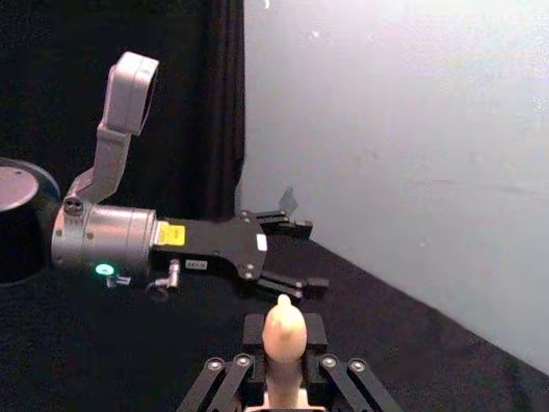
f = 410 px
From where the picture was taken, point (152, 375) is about 391mm away.
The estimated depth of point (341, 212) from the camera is 700mm.
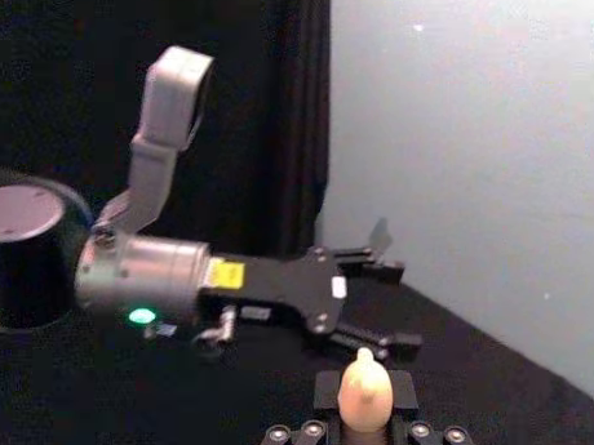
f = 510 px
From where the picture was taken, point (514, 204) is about 558mm away.
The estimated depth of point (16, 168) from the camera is 885mm.
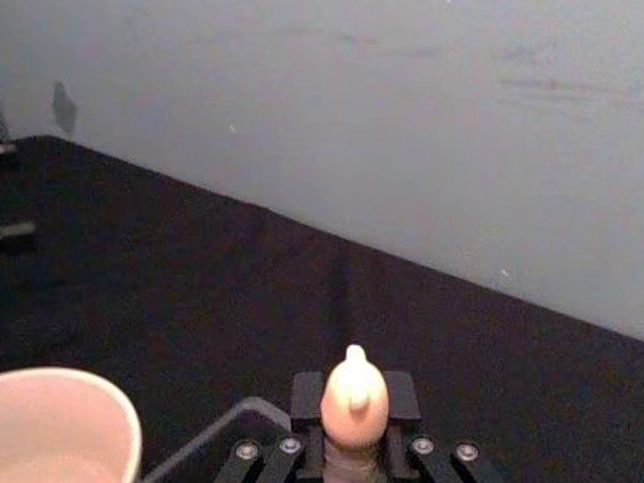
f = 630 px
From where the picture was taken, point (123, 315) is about 488mm away.
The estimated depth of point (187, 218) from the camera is 612mm.
